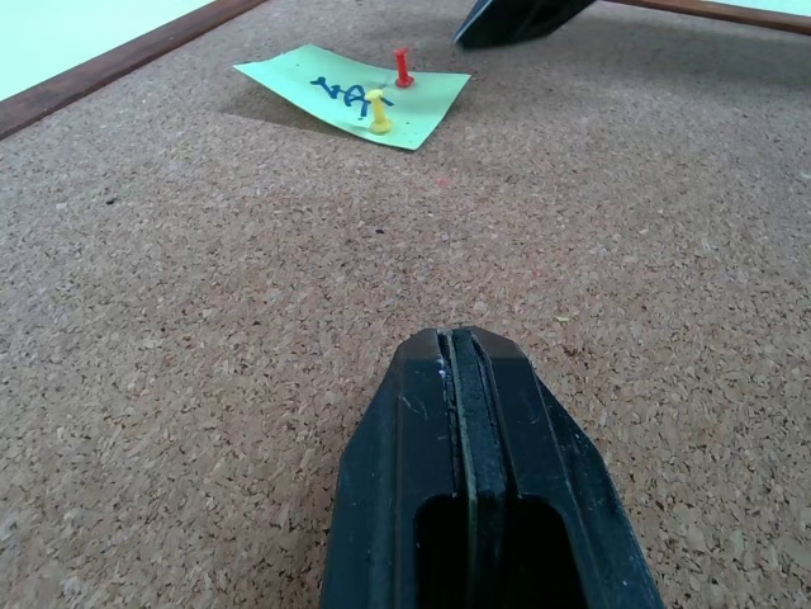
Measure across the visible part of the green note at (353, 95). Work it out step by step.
Actual size ~ 7.4 cm
Edge pixels: (247, 75), (445, 113)
Size in pixels = sqrt((445 - 247)**2 + (113 - 75)**2) = 202 px
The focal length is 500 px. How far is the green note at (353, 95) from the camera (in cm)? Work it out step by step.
Depth = focal length * actual size / size in pixels = 500 * 7.4 / 202 = 18.3 cm
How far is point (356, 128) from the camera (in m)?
0.172
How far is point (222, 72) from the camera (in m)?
0.199
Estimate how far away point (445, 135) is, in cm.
17.2
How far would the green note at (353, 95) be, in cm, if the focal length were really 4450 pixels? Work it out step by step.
Depth = focal length * actual size / size in pixels = 4450 * 7.4 / 202 = 163.0 cm
